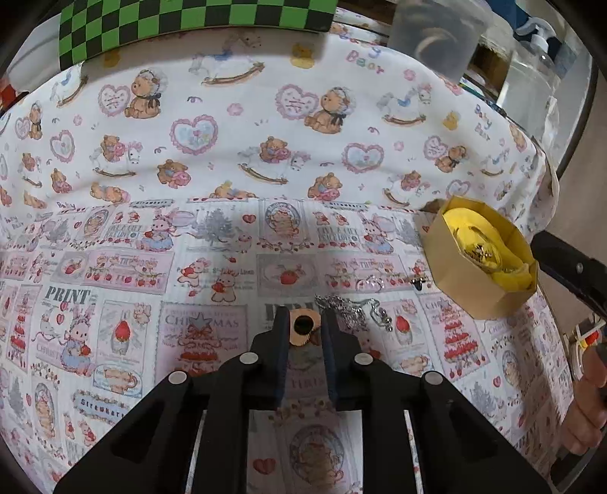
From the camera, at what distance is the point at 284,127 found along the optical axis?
5.72 inches

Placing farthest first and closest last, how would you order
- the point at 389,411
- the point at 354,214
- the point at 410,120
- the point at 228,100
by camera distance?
the point at 354,214 > the point at 410,120 > the point at 228,100 > the point at 389,411

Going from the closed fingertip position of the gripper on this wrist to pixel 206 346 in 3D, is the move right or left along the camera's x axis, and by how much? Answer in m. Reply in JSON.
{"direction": "left", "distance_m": 0.051}

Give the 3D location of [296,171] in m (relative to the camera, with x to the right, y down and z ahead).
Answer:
(-0.004, -0.065, 0.179)

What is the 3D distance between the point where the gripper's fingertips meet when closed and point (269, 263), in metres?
0.04

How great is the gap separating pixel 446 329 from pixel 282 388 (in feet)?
0.44

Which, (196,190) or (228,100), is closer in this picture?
(228,100)

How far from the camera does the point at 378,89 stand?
12.8cm

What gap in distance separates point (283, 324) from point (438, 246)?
0.471 ft

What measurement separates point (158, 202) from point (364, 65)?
19.1 centimetres

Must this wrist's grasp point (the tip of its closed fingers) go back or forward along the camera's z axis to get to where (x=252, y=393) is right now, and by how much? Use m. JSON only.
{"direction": "back", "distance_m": 0.066}

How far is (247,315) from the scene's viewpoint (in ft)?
0.42

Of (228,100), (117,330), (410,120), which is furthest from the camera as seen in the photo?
(410,120)

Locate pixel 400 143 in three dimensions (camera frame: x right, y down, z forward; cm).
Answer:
(8.2, -9.1, 16.6)

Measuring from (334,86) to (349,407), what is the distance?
0.17 metres

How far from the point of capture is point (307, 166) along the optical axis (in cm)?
17.6

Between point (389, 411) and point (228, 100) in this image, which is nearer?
point (389, 411)

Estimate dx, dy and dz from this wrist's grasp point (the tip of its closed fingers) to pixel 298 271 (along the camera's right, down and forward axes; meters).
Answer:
(-0.002, -0.023, 0.024)

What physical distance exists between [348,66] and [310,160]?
0.08m

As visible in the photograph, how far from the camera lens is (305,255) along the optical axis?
0.536 ft

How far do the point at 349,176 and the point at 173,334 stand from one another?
17.6 centimetres

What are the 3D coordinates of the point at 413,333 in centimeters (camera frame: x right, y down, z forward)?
(7.4, 5.3, 13.6)

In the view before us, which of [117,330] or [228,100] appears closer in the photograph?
[117,330]

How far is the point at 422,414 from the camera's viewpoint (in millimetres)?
53

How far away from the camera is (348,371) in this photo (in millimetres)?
73

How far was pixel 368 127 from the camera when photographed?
153 mm

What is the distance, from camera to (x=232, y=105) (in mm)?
125
